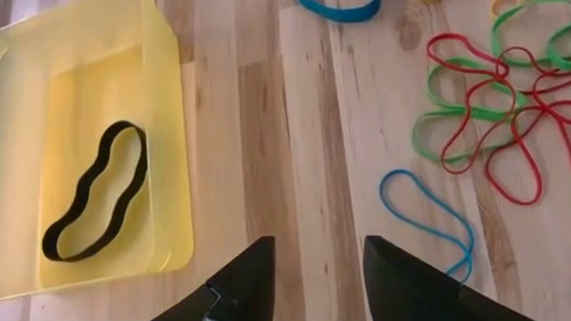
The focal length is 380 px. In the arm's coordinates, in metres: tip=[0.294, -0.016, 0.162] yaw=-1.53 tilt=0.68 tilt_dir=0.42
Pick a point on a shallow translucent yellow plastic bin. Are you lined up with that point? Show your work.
Shallow translucent yellow plastic bin: at (77, 67)
Spot straight below the gripper: (378, 280)
Gap right in the image: about -0.302 m
Gap up in the image: about 0.228 m
Image right, in the arm's axes = (cos(yaw), sin(yaw)) = (cos(-1.53), sin(-1.53)) = (0.041, -0.999)
Image up, in the arm's axes = (-sin(yaw), cos(yaw)) = (0.999, 0.041)
Move = gap right * image right + gap up * image up = -0.302 * (0.041, -0.999) + 0.228 * (0.999, 0.041) = (0.215, 0.311) m
New position = tip + move = (0.294, -0.016) + (0.215, 0.311) = (0.509, 0.295) m
Distance to move = sqrt(0.215^2 + 0.311^2) = 0.378 m
Lined up (within 0.02 m)? 0.378 >= 0.02, so no
